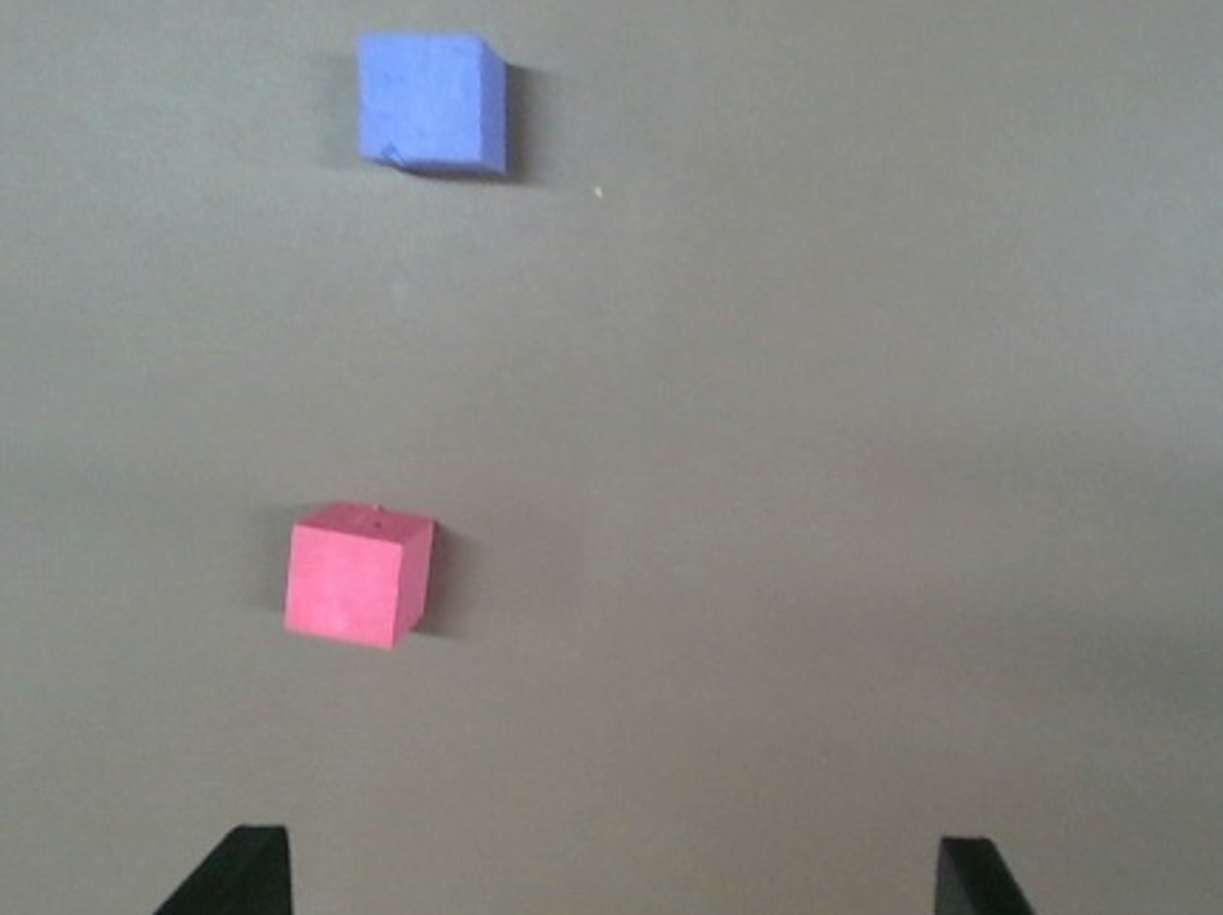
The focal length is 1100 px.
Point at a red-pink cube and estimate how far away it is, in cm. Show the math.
Pixel: (362, 580)
Edges: (349, 641), (368, 507)
Apparent size = sqrt((368 - 349)^2 + (641 - 507)^2) = 135 px
True size ≈ 7.6 cm
Distance = focal length * true size / apparent size = 1100 * 7.6 / 135 = 61.9 cm
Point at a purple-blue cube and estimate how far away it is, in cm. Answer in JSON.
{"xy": [433, 100], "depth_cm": 53.2}
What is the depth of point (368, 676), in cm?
65.0
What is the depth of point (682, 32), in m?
0.576
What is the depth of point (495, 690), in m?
0.647
